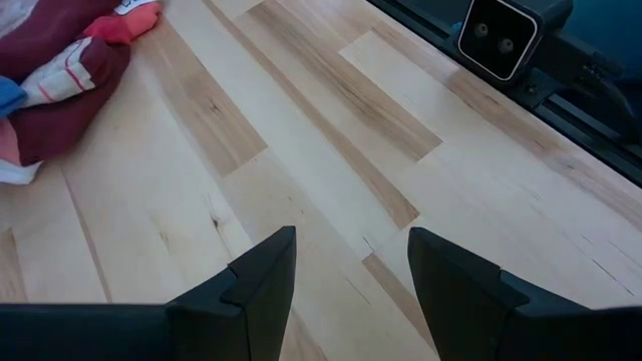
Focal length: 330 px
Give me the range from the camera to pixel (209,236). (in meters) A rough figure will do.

0.20

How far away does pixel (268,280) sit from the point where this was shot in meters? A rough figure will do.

0.07

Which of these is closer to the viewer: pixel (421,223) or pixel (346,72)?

pixel (421,223)

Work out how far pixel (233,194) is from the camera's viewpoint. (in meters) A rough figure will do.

0.21

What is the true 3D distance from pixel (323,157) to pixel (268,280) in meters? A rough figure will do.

0.15

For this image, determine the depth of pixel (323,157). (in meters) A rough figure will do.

0.21

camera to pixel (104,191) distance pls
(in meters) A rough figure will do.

0.23

